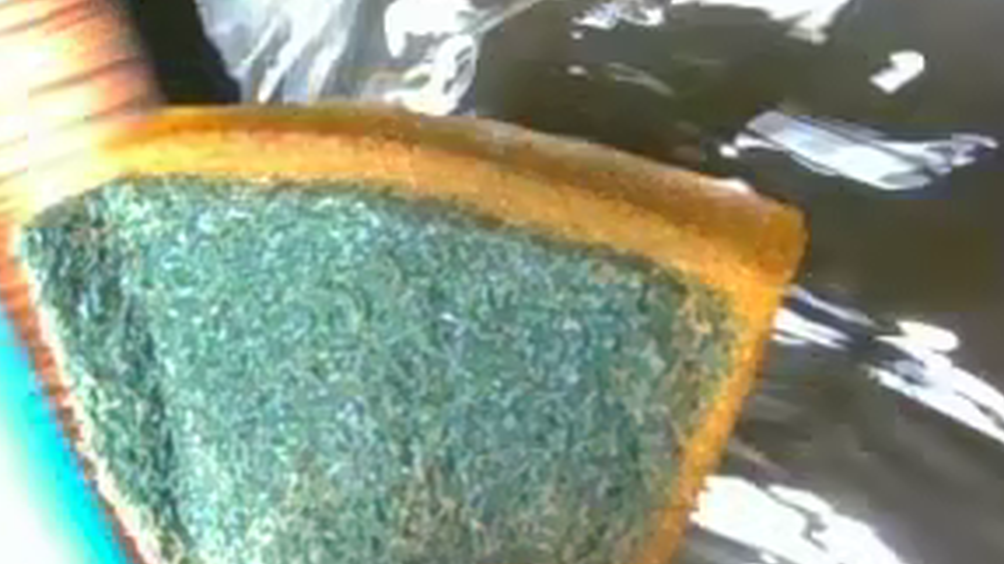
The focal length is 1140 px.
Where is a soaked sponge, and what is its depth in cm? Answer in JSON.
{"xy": [390, 383], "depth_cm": 9.8}
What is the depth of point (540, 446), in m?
0.098
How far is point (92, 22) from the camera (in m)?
0.175
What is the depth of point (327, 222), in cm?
9.7
